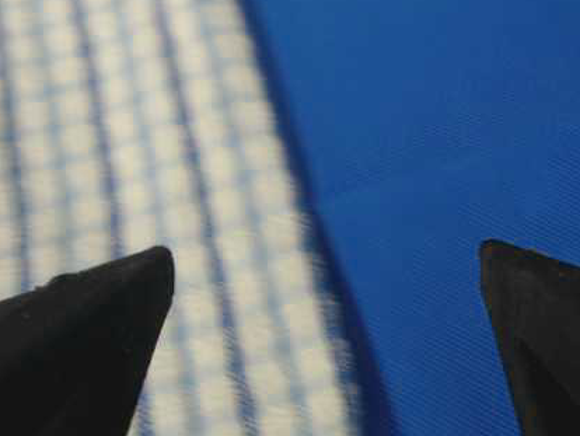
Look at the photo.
1. pixel column 163, row 163 or pixel column 98, row 304 nearer to camera
Use a full sentence.
Of pixel column 163, row 163 and pixel column 98, row 304, the lower depth value goes to pixel column 98, row 304.
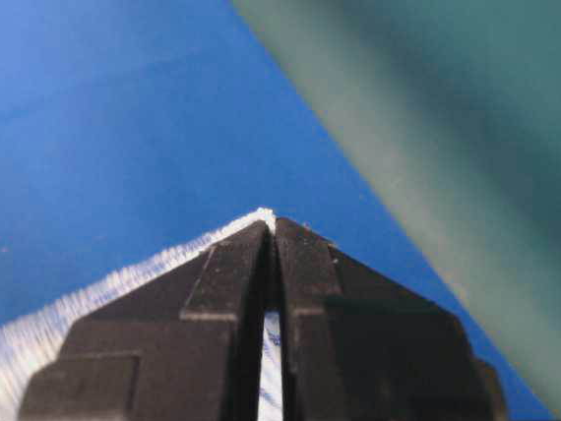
2. pixel column 40, row 377 or pixel column 483, row 262 nearer to camera
Use a full sentence.
Of pixel column 40, row 377 and pixel column 483, row 262, the lower depth value goes to pixel column 40, row 377.
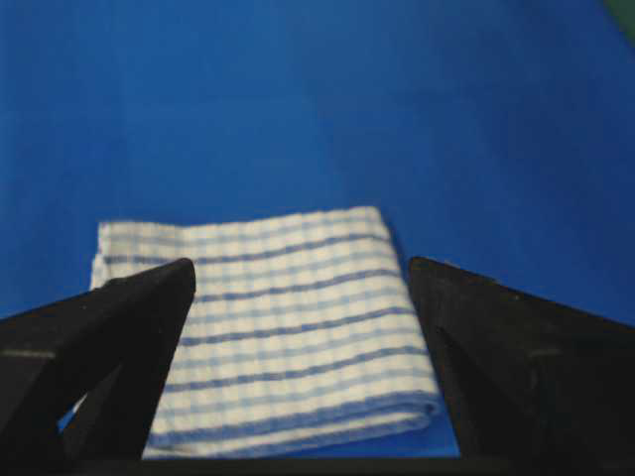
3. pixel column 105, row 299 or pixel column 316, row 366 nearer to camera
Use a full sentence.
Of pixel column 105, row 299 and pixel column 316, row 366, the lower depth value goes to pixel column 105, row 299.
